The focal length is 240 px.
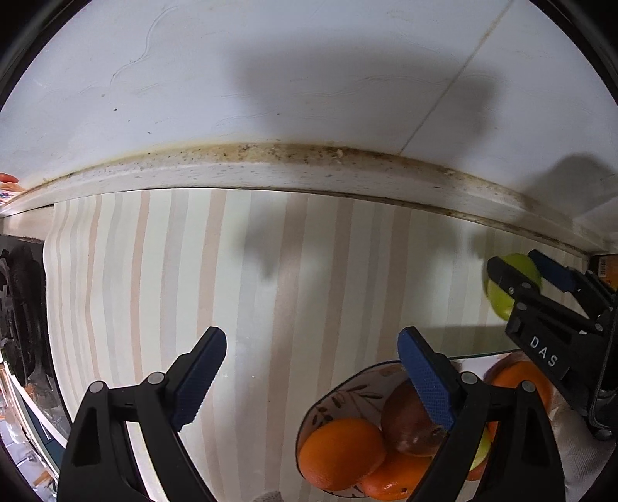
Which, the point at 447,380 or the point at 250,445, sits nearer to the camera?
the point at 447,380

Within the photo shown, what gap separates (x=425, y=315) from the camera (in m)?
0.17

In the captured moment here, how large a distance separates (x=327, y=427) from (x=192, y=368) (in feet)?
0.32

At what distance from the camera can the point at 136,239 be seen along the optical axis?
0.17 metres

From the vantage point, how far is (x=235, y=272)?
0.17 metres

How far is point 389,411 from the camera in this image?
13.0 cm

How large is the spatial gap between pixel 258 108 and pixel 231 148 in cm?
4.1

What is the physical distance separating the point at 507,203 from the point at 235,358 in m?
0.25

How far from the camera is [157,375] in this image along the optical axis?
0.07m

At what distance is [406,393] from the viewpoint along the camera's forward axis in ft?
0.42

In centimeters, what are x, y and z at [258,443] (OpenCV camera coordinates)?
(-4.8, 16.7, 16.7)

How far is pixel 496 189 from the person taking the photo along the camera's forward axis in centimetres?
13.1

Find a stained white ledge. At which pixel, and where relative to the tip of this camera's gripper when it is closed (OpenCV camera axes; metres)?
(270,170), offset (-0.026, -0.095, 0.016)

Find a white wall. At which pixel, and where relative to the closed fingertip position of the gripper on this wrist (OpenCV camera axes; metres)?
[270,77], offset (-0.017, -0.114, -0.053)

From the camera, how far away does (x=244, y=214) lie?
17.3cm

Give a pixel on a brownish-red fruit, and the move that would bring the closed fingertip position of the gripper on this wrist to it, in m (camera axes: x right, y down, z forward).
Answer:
(410, 421), offset (0.061, 0.063, -0.019)

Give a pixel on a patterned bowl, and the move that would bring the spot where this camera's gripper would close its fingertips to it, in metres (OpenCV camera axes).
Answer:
[340,390], offset (0.020, 0.052, 0.012)

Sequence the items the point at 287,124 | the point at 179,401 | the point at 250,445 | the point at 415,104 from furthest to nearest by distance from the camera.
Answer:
the point at 250,445, the point at 287,124, the point at 415,104, the point at 179,401

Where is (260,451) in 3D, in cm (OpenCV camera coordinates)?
(-4.8, 17.8, 16.7)

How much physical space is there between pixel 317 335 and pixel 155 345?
146 millimetres
